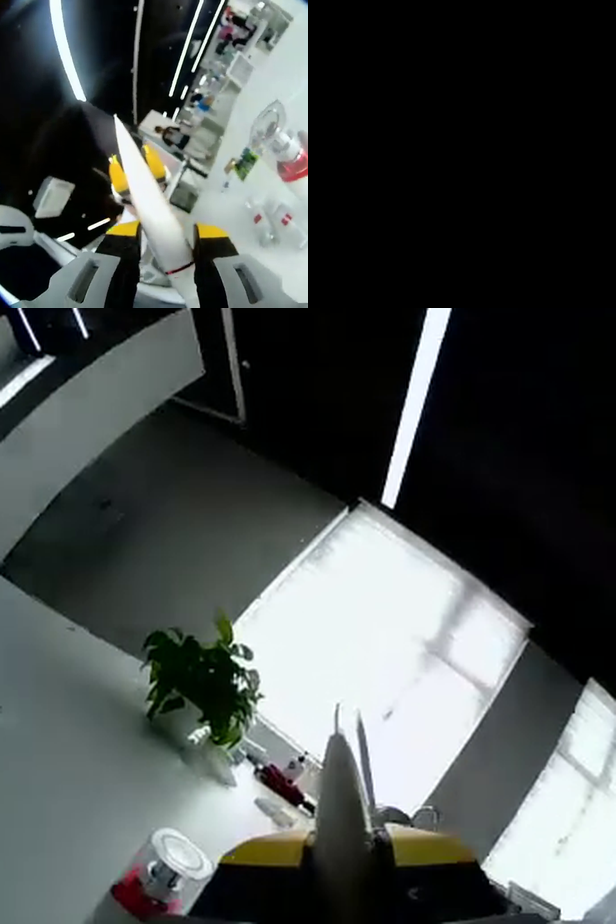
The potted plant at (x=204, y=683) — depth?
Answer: I'd say 3.1 ft.
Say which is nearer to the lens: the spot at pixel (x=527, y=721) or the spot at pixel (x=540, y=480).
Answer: The spot at pixel (x=540, y=480) is the nearer one.
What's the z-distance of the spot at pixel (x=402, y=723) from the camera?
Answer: Roughly 7.9 ft from the viewpoint.
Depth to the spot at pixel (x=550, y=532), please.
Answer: 6.9 ft from the camera.
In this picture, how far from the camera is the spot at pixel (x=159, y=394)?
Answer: Maybe 8.2 ft.
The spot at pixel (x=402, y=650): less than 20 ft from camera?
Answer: yes
